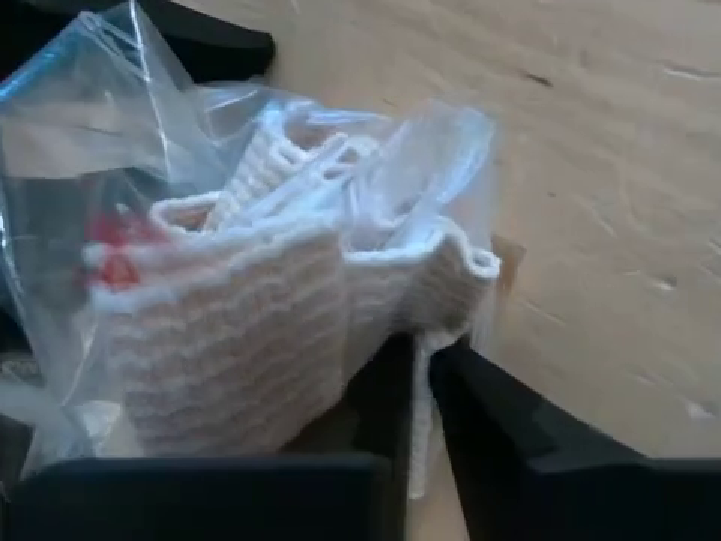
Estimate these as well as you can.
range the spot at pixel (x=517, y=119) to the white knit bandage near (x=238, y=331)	60 mm
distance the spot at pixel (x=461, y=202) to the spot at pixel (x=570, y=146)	20 mm
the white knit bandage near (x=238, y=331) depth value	76 mm
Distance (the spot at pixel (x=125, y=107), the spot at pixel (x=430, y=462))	102 mm
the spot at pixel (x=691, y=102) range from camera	67 mm
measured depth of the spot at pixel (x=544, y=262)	87 mm
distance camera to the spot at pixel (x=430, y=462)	113 mm
